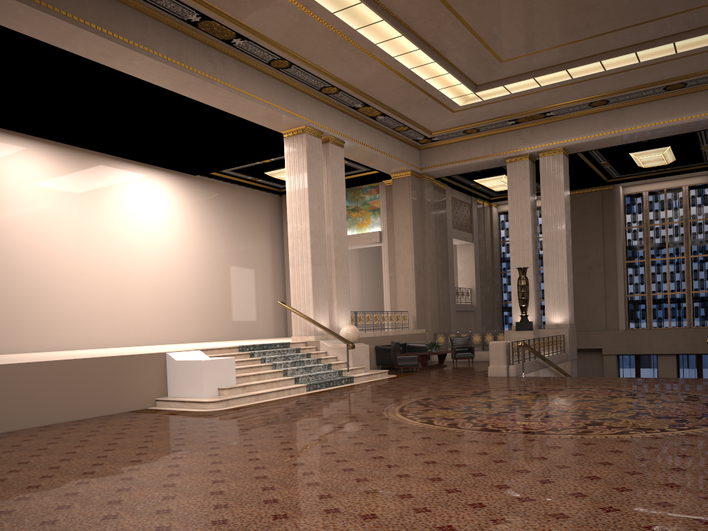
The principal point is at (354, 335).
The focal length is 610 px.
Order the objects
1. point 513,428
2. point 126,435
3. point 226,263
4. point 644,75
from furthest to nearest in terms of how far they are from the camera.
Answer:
1. point 226,263
2. point 644,75
3. point 126,435
4. point 513,428

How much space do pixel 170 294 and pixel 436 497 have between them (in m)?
15.6

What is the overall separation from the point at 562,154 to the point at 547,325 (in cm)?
514

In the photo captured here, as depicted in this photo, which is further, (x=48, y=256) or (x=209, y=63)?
(x=48, y=256)

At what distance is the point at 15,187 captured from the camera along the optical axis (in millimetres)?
14748

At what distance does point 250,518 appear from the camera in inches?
166

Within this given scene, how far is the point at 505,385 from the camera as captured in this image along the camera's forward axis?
12.1 m

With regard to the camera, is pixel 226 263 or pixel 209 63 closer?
pixel 209 63

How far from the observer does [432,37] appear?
13122 mm

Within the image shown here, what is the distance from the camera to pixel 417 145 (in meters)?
20.3

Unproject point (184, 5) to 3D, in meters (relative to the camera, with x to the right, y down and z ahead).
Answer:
(-3.07, -5.98, 11.05)

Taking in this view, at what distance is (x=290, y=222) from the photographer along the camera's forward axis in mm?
15632

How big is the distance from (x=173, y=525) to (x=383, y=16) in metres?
11.0

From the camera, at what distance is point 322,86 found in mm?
15028

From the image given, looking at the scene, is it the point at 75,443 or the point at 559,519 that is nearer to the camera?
the point at 559,519

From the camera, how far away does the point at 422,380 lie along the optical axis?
1381 cm

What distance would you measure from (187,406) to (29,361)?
2.54 m

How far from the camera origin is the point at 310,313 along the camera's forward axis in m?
15.4

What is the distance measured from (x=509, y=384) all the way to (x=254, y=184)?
13.1m

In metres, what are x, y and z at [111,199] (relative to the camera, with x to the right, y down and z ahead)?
(-6.76, -3.79, 17.00)

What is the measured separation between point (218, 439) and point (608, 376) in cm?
2005

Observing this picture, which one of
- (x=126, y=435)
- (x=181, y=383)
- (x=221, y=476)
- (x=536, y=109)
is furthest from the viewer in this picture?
(x=536, y=109)

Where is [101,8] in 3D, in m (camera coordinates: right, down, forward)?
(-4.26, -5.52, 10.30)
